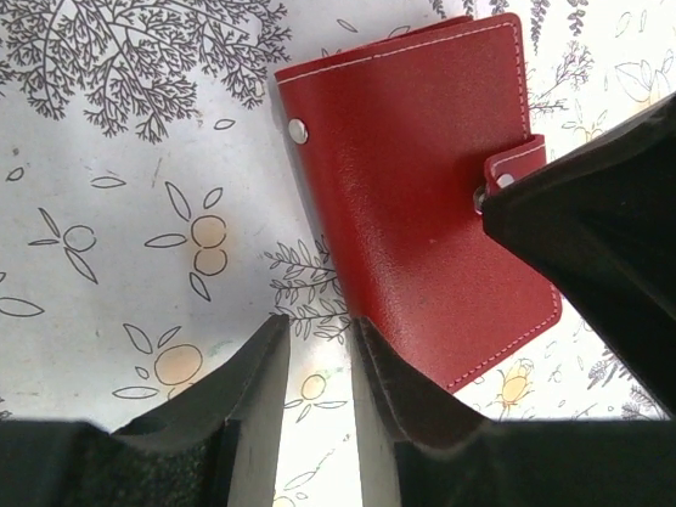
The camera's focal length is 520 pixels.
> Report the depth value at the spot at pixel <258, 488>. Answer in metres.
Roughly 0.090 m.
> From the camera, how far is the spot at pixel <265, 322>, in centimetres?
Roughly 13.6 cm.
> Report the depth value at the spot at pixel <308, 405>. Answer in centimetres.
Roughly 16.1 cm.
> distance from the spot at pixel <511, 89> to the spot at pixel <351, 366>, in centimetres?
Roughly 9.6 cm.
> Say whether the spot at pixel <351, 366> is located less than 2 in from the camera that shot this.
No.
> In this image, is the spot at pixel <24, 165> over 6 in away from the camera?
No.
